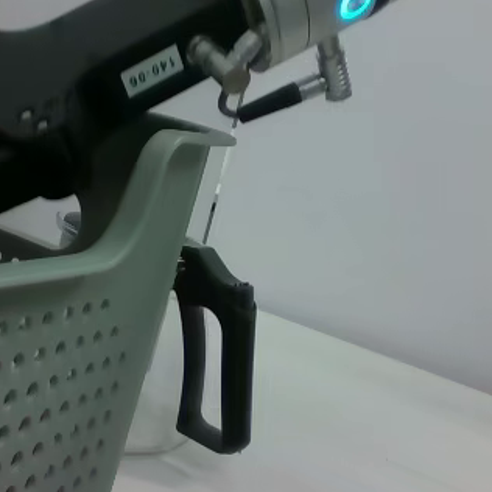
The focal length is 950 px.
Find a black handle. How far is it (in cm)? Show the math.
Pixel: (203, 284)
Edges: (214, 249), (219, 451)
Size in pixels = sqrt((219 - 214)^2 + (451 - 249)^2) = 202 px
Real size ≈ 10.6 cm
Depth = focal length * real size / size in pixels = 950 * 10.6 / 202 = 49.9 cm
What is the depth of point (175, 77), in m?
0.339
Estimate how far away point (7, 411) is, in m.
0.244
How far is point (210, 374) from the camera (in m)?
0.651
